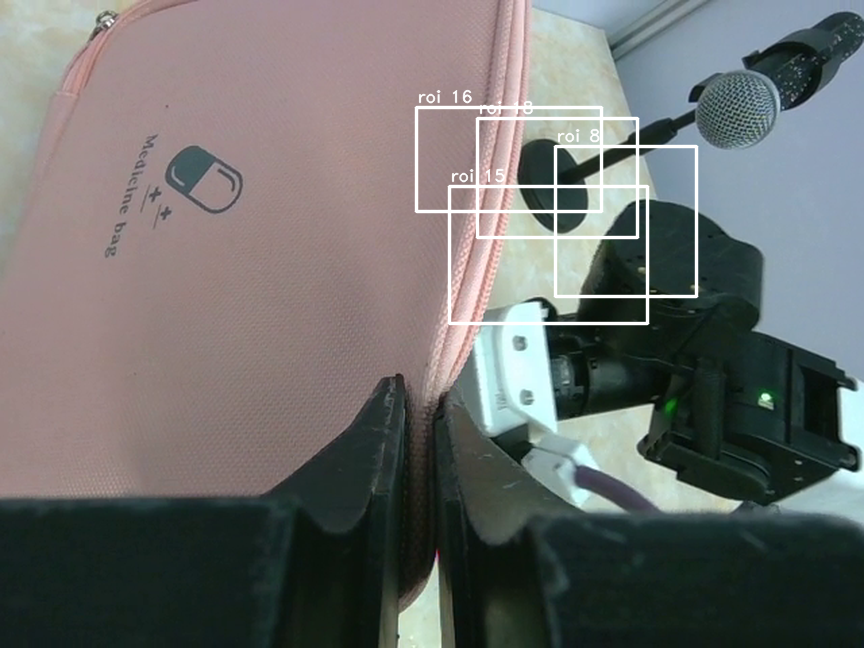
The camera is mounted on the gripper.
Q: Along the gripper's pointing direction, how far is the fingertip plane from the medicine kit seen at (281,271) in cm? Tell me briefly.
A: 3.9 centimetres.
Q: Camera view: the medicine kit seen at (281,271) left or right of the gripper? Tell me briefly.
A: Looks like left.
